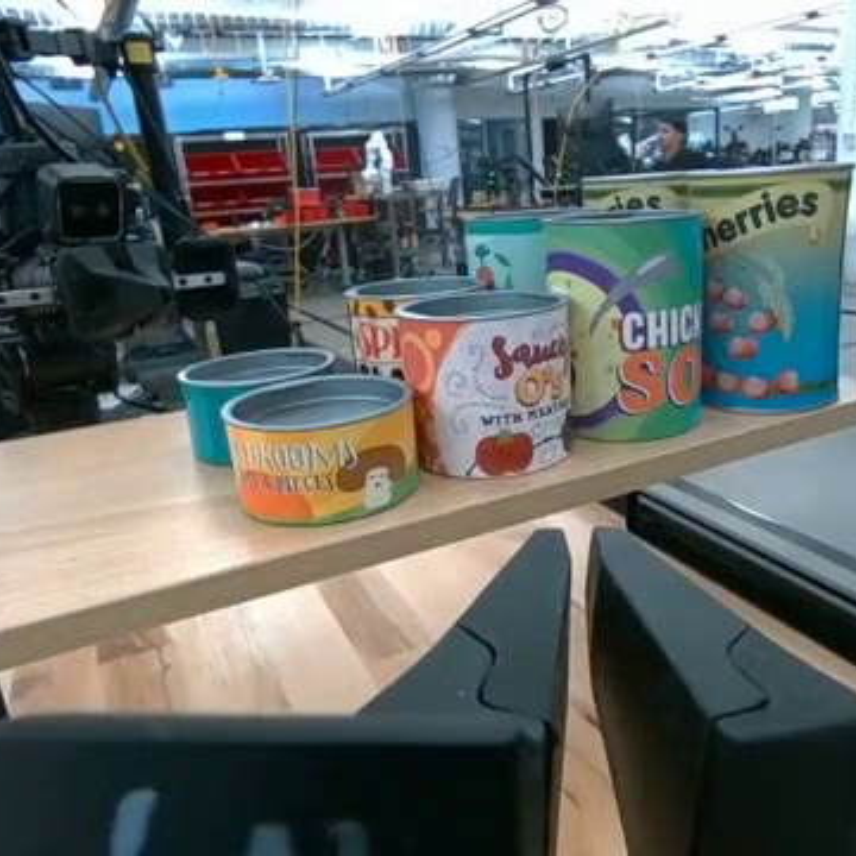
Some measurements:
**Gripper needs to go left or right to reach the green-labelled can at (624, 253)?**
right

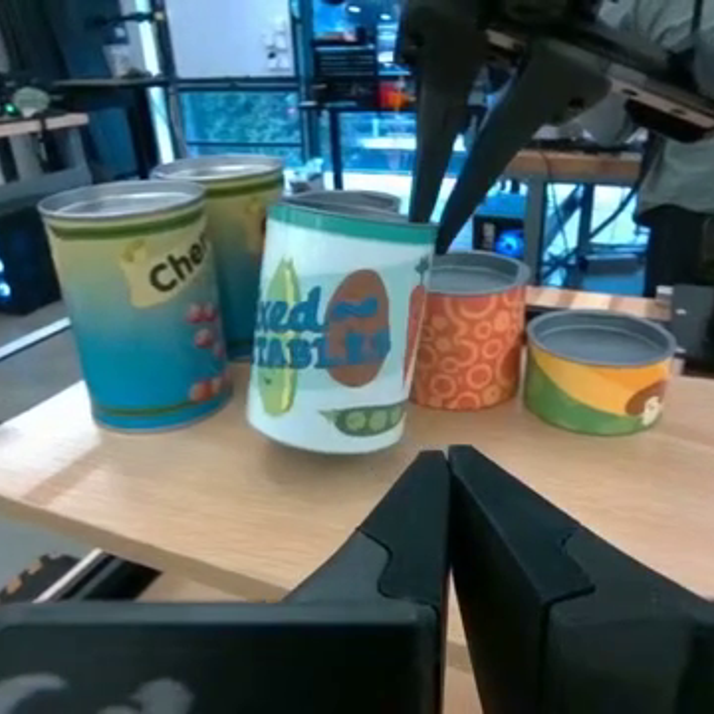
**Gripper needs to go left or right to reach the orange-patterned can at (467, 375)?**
right

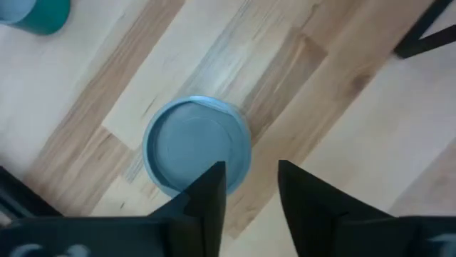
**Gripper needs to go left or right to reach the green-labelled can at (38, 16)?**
left

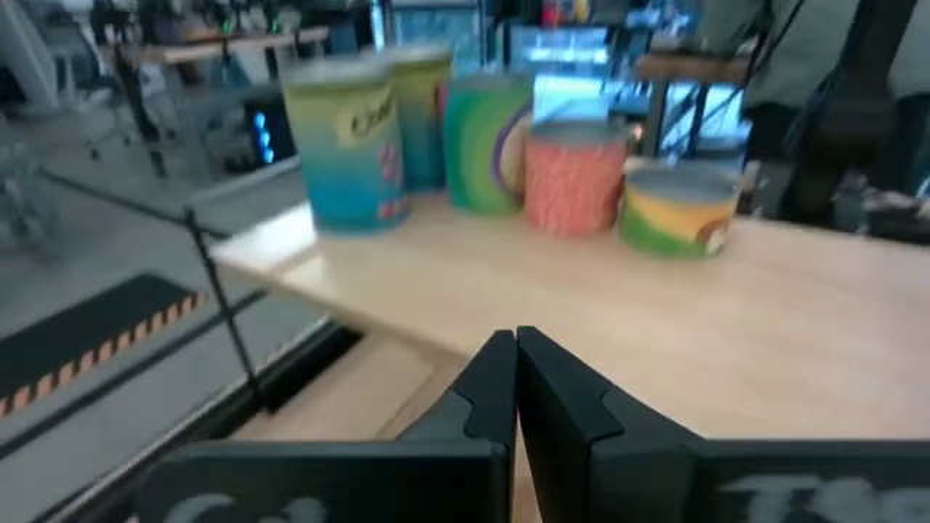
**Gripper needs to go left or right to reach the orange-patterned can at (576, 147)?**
right

